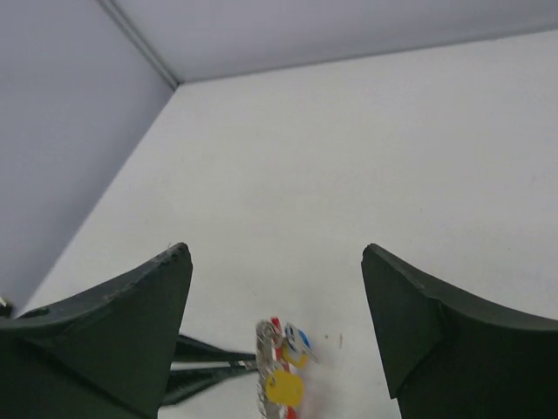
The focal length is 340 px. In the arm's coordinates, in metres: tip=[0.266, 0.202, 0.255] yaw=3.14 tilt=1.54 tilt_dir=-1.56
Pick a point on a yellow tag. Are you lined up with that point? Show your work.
Yellow tag: pixel (283, 386)
Spot straight below the gripper: (391, 367)
Gap right in the picture ≈ -0.063 m
Gap up in the picture ≈ -0.027 m
Picture right, in the arm's axes = (cos(yaw), sin(yaw)) = (cos(3.14), sin(3.14)) = (-1.000, 0.002)
Picture up, in the arm's axes = (-sin(yaw), cos(yaw)) = (-0.002, -1.000)
Move = gap right × picture right + gap up × picture up = -0.063 × (-1.000, 0.002) + (-0.027) × (-0.002, -1.000) = (0.063, 0.027) m
Target = tip + move = (0.266, 0.202) + (0.063, 0.027) = (0.329, 0.229) m
Distance to move = √(0.063² + 0.027²) = 0.069 m
Lined up (within 0.02 m)? 0.069 ≥ 0.02, so no
